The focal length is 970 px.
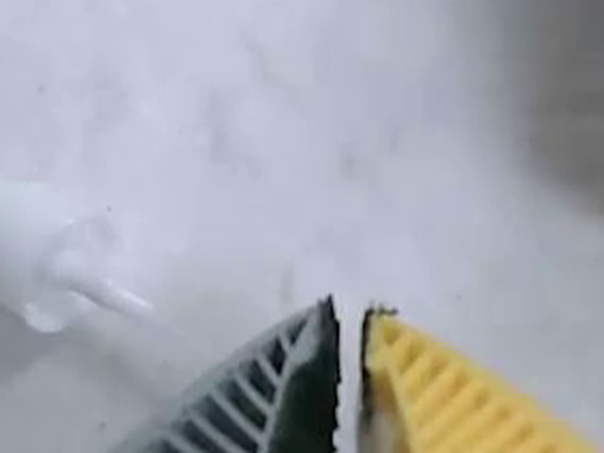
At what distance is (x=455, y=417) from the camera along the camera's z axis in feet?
0.38

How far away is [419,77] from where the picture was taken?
0.648 feet

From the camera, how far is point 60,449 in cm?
18.2

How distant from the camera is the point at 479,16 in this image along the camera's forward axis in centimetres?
20.1

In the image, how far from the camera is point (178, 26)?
21.0cm

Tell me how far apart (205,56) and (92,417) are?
0.249 feet

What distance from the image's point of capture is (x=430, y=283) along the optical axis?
0.18 m

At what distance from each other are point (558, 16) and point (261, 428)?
122 millimetres

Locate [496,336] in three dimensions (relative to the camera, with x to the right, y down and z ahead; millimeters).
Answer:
(35, 20, 177)

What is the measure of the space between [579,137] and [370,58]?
46 millimetres

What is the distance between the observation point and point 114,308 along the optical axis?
183 mm

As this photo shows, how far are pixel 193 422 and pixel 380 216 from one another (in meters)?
0.08

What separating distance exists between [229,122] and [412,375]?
0.297 feet

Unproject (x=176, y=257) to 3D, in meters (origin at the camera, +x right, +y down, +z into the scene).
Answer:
(-0.024, 0.006, 0.190)

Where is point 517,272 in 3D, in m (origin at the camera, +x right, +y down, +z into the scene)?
(0.041, 0.009, 0.182)

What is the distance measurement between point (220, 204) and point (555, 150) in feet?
0.22

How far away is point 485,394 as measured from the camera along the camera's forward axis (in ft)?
0.39

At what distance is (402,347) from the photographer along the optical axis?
0.13 m
